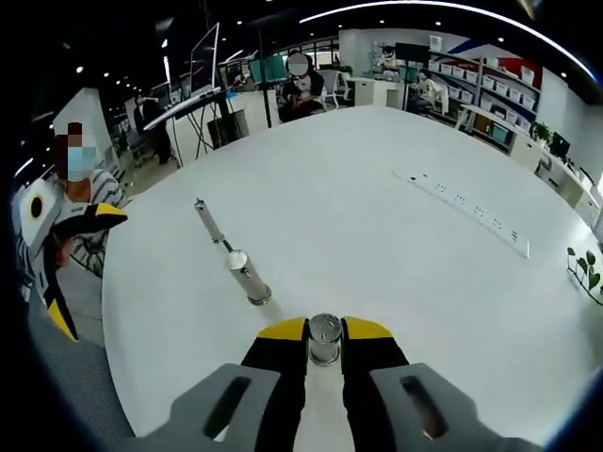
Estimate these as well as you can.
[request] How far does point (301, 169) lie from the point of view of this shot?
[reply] 36.3 cm
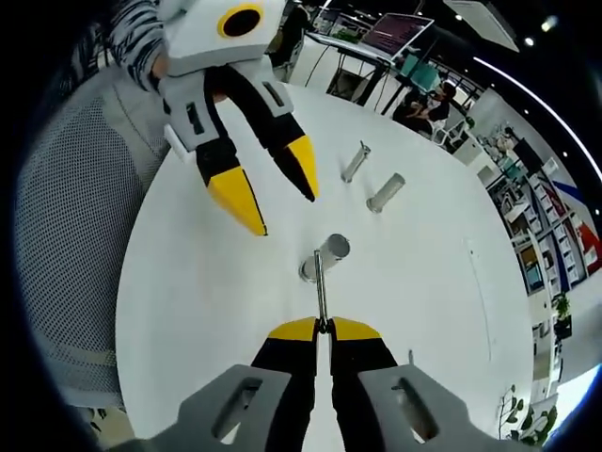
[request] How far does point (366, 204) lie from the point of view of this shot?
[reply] 27.8 cm
